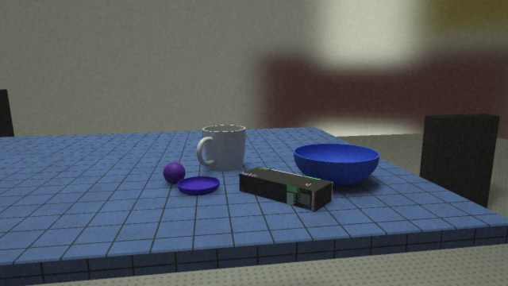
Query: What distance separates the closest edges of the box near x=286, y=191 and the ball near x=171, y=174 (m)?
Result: 0.109 metres
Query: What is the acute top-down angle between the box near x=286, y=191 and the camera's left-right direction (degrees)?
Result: 39 degrees
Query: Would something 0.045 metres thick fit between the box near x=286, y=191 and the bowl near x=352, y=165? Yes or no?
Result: No
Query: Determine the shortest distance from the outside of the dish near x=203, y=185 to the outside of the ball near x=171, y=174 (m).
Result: 0.005 metres
